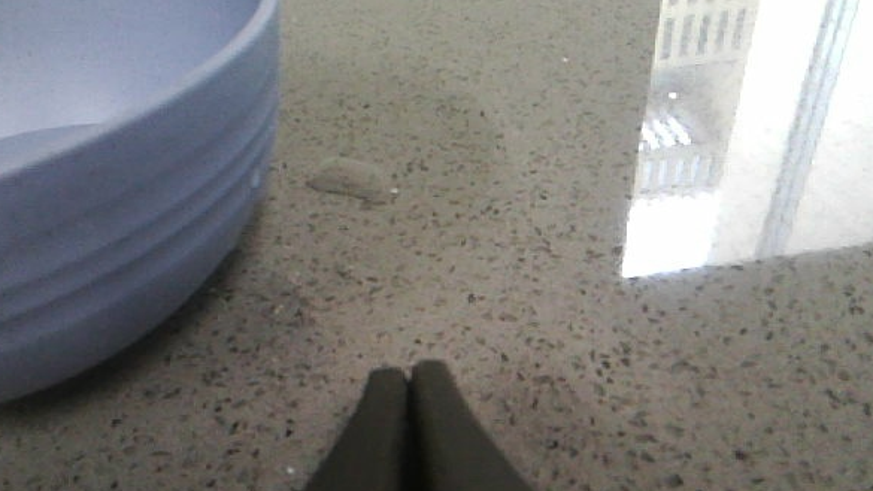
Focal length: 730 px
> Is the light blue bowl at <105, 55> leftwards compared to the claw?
Yes.
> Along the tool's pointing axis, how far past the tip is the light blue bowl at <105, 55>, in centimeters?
12.6
